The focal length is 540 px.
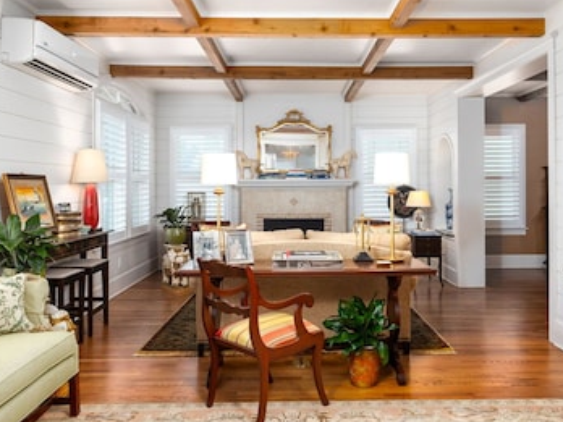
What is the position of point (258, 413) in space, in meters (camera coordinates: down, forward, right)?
(1.10, 3.05, -0.12)

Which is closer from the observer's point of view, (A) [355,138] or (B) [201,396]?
(B) [201,396]

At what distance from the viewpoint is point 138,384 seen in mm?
3613

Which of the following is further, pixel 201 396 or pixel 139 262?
pixel 139 262

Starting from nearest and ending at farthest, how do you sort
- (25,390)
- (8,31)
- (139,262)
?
(25,390), (8,31), (139,262)

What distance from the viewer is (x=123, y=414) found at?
10.3 ft

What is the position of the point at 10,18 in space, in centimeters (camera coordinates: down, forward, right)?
(-142, 407, -198)

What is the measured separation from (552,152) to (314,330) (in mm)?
2600

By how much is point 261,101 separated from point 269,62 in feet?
6.47

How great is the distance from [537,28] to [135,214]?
5.30 metres

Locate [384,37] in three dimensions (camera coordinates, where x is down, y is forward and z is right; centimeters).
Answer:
(-151, 463, 90)

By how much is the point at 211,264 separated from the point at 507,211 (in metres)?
6.17

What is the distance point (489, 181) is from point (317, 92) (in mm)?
2902

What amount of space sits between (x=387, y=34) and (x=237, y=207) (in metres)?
4.28

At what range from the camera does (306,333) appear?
3056 mm

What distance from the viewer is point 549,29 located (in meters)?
4.29

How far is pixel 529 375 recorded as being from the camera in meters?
3.60

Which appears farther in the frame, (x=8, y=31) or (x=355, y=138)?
(x=355, y=138)

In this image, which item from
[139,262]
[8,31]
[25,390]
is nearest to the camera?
[25,390]

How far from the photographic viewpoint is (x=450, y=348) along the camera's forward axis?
13.7ft

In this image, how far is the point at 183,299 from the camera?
6.09 metres

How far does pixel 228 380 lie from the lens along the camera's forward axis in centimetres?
365

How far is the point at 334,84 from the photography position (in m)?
7.45
